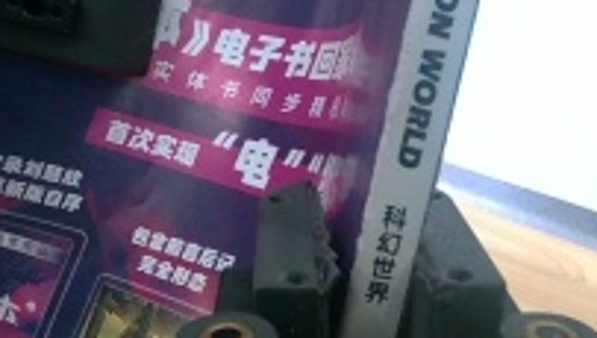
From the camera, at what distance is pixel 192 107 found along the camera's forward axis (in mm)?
164

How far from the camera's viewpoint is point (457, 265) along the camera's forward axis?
7.7cm

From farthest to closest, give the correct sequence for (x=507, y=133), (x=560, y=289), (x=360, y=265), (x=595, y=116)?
(x=507, y=133)
(x=595, y=116)
(x=560, y=289)
(x=360, y=265)

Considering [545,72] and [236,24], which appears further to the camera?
[545,72]

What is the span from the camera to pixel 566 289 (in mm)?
414

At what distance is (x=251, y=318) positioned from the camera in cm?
7.1

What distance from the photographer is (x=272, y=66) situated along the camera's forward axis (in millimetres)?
162

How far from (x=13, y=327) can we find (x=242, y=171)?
0.073 meters

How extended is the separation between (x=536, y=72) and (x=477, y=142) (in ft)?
0.906

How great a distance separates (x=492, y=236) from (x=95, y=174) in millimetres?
367

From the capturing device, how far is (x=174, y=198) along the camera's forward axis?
6.44 inches

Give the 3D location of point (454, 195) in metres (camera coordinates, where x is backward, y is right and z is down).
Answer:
(-2.010, 0.489, 0.085)

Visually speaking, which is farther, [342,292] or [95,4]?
[95,4]

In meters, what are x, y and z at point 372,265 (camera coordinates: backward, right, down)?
(-0.078, 0.009, 0.012)

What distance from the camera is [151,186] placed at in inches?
6.45

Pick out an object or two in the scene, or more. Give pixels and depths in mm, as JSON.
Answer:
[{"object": "purple cover", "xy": [116, 210], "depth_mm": 164}]

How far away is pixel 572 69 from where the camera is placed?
1685 mm
